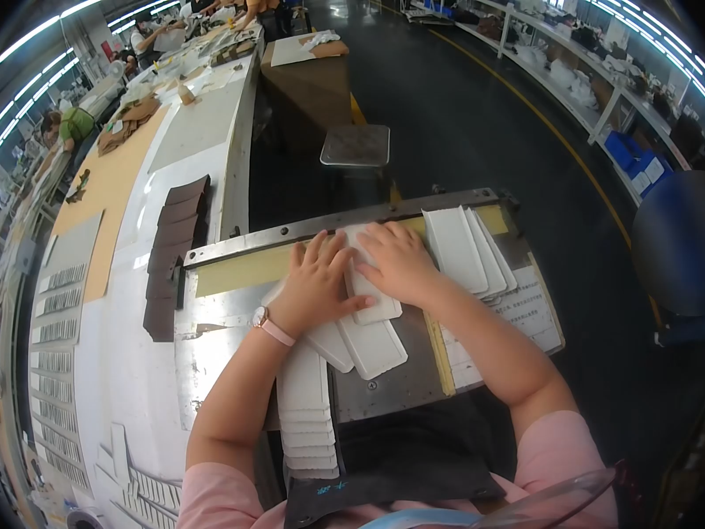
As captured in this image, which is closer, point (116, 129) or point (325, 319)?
point (325, 319)

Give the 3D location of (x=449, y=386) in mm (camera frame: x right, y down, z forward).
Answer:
(132, 164, 325)

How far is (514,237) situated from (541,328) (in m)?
0.165

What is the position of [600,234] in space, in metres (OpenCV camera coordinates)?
(1.814, -0.236, 1.349)

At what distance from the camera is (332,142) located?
1.108 m

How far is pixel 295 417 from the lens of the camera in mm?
309

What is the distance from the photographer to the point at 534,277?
1.248 feet

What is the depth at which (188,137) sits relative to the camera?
32.15 inches

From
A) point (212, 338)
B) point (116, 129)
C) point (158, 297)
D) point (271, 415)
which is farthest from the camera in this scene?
point (116, 129)

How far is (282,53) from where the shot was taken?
1.130 m

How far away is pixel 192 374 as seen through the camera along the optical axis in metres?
0.347

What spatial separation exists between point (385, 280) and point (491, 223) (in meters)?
0.230

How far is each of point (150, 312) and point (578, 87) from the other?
395.3 centimetres

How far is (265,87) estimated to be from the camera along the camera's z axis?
1302 millimetres

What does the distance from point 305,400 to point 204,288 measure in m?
0.254

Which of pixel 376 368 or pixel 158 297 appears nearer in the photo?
pixel 376 368

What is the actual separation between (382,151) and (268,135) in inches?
38.65

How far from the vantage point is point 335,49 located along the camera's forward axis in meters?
1.102

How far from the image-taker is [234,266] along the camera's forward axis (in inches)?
16.79

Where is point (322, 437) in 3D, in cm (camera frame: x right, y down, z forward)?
(-3.9, 22.3, 29.9)

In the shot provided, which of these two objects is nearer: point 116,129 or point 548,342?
point 548,342

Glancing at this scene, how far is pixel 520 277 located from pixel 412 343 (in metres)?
0.214

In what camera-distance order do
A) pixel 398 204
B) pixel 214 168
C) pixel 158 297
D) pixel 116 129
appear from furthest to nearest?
1. pixel 116 129
2. pixel 214 168
3. pixel 158 297
4. pixel 398 204
